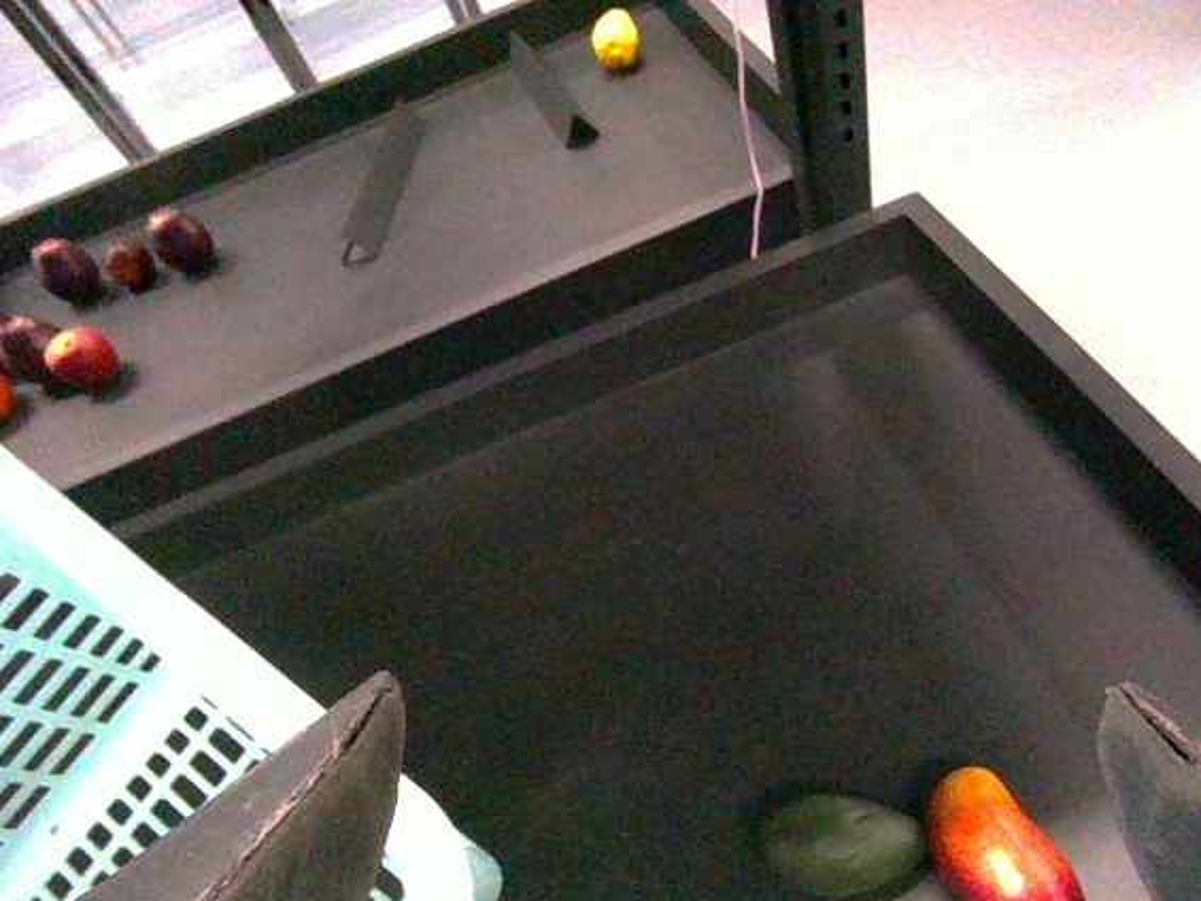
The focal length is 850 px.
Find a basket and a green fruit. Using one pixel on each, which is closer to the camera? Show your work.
Basket: at (107, 702), depth ~ 41.2 cm
Green fruit: at (844, 844), depth ~ 49.7 cm
Depths: 41.2 < 49.7
Closer to the camera: basket
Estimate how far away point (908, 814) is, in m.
0.540
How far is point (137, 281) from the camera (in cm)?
119.3
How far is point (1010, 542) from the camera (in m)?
0.646
